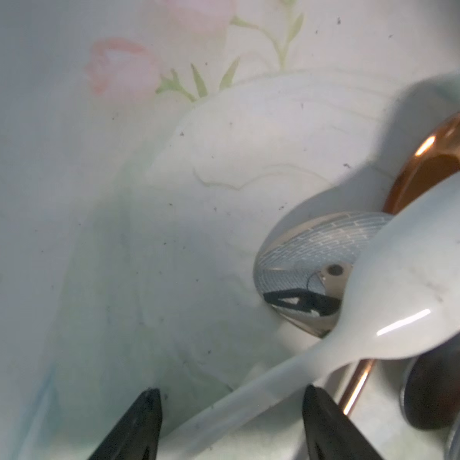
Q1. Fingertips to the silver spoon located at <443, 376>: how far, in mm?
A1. 72

